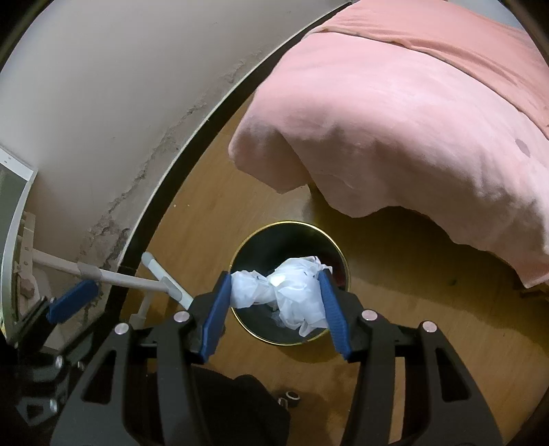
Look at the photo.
[request] Depth reading at point (x=422, y=116), in inches?
[reply] 7.2
[request] Depth reading at point (x=342, y=316), in inches?
[reply] 2.8
[request] Depth reading at point (x=151, y=201), in inches?
[reply] 29.8
[request] Depth reading at point (x=112, y=250), in inches?
[reply] 26.4
[request] Depth reading at point (x=218, y=86), in inches?
[reply] 31.0
[request] Depth reading at point (x=272, y=123), in inches?
[reply] 10.5
[request] How much distance separates the camera from point (x=353, y=224), in inches?
[reply] 22.7
